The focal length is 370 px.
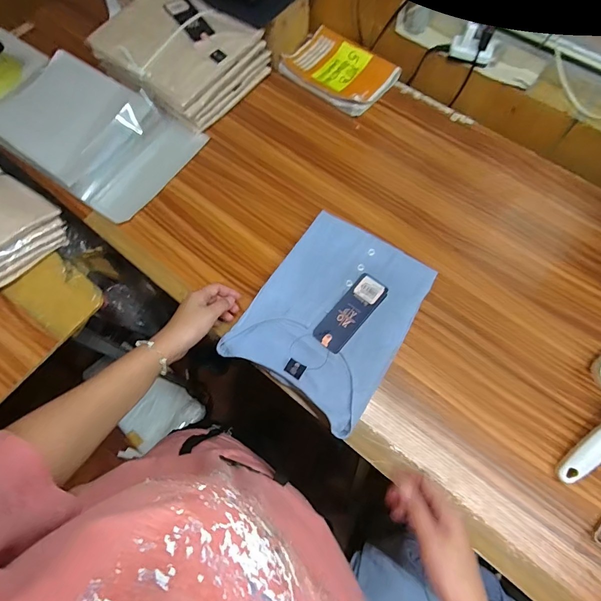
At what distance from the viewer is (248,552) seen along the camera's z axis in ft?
0.70

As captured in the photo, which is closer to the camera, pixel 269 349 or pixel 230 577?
pixel 230 577

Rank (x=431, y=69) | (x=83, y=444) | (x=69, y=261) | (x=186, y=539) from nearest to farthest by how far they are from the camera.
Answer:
(x=186, y=539) → (x=83, y=444) → (x=69, y=261) → (x=431, y=69)

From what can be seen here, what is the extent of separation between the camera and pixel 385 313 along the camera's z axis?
0.53 metres

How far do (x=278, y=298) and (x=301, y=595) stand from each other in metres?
0.36

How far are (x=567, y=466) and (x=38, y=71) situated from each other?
45.40 inches

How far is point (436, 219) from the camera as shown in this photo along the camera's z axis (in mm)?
655

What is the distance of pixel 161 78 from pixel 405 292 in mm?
557

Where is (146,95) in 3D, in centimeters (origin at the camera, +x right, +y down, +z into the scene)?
(-27.3, -36.2, 66.2)

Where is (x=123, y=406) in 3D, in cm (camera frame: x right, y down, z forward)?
(-19.4, 11.6, 40.9)

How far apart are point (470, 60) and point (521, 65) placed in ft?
0.30

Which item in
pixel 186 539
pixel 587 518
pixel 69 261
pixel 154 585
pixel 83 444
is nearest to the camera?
pixel 154 585

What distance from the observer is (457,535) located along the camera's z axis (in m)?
0.35

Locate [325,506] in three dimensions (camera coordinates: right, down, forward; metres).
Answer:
(0.085, 0.693, 1.262)

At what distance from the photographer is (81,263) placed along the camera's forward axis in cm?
61.0

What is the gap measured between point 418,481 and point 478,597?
101mm

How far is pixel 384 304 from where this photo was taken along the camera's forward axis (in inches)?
21.21

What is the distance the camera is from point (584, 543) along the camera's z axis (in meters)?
0.46

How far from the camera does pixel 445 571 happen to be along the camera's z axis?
13.27 inches

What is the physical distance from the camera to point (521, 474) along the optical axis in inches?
19.43

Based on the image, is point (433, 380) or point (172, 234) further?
point (172, 234)

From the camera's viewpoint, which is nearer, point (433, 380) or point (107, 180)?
point (433, 380)

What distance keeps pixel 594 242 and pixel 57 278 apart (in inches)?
34.25
